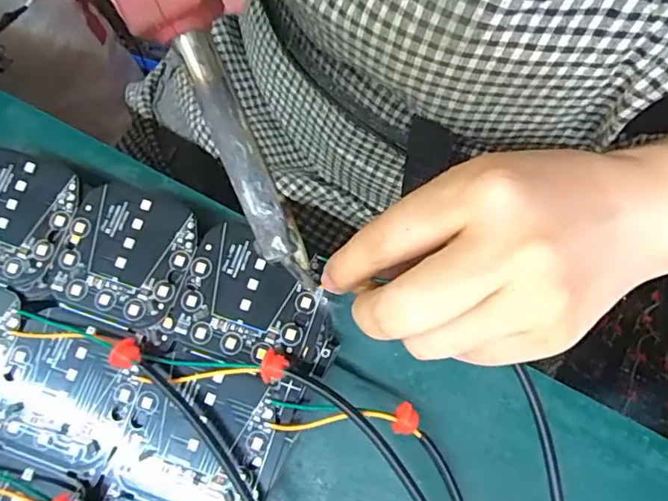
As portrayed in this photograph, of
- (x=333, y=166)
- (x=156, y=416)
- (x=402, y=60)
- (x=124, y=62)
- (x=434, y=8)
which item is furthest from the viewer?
(x=124, y=62)

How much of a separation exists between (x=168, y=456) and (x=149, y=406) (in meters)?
0.020

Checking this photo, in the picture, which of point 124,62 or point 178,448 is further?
point 124,62

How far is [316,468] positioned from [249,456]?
31 mm

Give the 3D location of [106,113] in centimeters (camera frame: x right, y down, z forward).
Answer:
(-28.9, -17.6, 67.9)

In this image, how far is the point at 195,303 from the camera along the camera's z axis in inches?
8.49

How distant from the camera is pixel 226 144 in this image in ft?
0.592

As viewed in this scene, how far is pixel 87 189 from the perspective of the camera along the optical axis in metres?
0.227

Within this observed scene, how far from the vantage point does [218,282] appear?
0.217 metres

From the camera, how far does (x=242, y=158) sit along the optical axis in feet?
0.596

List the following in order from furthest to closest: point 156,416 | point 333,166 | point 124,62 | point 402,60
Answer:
1. point 124,62
2. point 333,166
3. point 156,416
4. point 402,60

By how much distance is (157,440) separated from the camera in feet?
0.678

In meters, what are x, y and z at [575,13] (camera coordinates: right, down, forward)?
(0.071, -0.070, 0.153)

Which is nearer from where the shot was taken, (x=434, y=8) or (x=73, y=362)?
(x=434, y=8)

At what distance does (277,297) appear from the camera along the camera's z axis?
0.215 metres

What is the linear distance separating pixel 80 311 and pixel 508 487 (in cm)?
18.3

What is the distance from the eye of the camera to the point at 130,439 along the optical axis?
0.207m

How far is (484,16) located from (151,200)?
0.148 metres

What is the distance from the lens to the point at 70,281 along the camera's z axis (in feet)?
0.718

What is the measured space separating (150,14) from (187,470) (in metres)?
0.159

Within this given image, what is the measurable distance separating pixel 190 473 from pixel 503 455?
0.121 m

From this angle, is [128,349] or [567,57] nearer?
[567,57]

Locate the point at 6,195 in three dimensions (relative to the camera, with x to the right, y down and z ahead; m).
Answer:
(-0.137, -0.024, 0.227)
